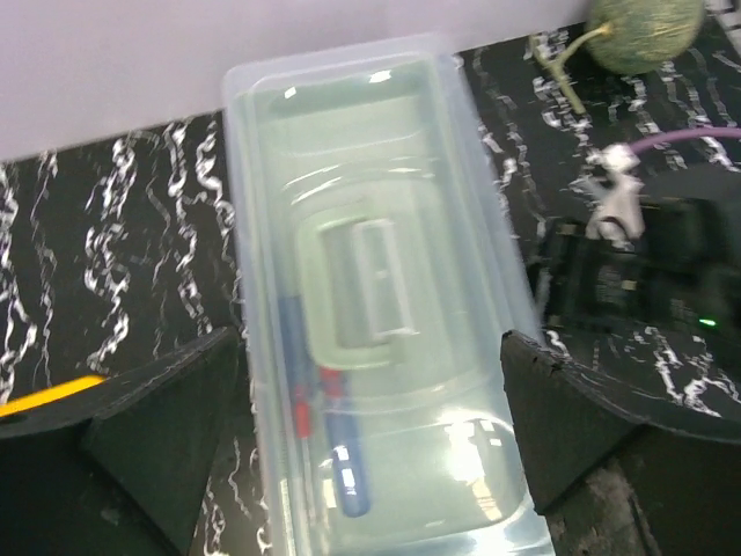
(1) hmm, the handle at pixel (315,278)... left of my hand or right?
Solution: left
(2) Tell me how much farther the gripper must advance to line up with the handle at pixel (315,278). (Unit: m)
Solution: ~0.134 meters
